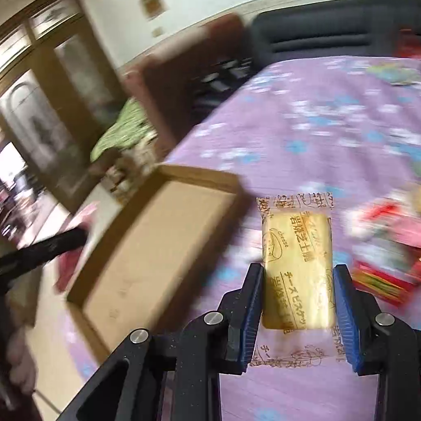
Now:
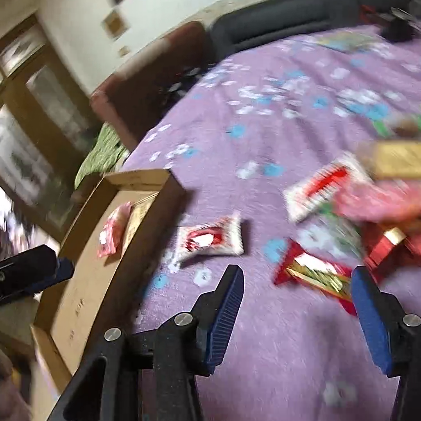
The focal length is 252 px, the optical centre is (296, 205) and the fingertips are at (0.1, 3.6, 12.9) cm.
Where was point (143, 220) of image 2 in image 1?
[210, 218]
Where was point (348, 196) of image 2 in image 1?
[398, 225]
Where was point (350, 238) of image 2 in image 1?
[398, 257]
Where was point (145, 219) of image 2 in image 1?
[212, 217]
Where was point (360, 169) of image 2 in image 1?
[409, 206]
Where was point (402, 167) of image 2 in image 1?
out of view
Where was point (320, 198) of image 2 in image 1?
[376, 224]
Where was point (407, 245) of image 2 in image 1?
out of view
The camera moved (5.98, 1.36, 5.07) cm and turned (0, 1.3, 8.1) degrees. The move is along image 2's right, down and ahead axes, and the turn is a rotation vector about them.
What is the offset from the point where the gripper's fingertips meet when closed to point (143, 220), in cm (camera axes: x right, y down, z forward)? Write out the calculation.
Match in image 1: (210, 218)
Lens distortion: too large to triangulate
Estimated depth ≈ 22.3 cm
Right of the camera ≈ -15.5 cm
Down from the camera ≈ 1.6 cm
Offset = (right, down, depth) − fingertips = (-15.5, 1.6, 22.3) − (0.1, 3.6, 12.9) = (-15.6, -2.0, 9.4) cm
Between the fingers? no
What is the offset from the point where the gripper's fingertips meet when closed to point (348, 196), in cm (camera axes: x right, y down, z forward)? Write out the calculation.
Match in image 1: (398, 225)
Lens distortion: too large to triangulate
Estimated depth ≈ 17.7 cm
Right of the camera = (x − centre x) × depth ÷ focal length = (348 − 296) × 17.7 ÷ 252 = 3.7 cm
Down from the camera = (y − centre y) × depth ÷ focal length = (196 − 205) × 17.7 ÷ 252 = -0.6 cm
Offset = (right, down, depth) − fingertips = (3.7, -0.6, 17.7) − (0.1, 3.6, 12.9) = (3.6, -4.2, 4.8) cm
Between the fingers? no
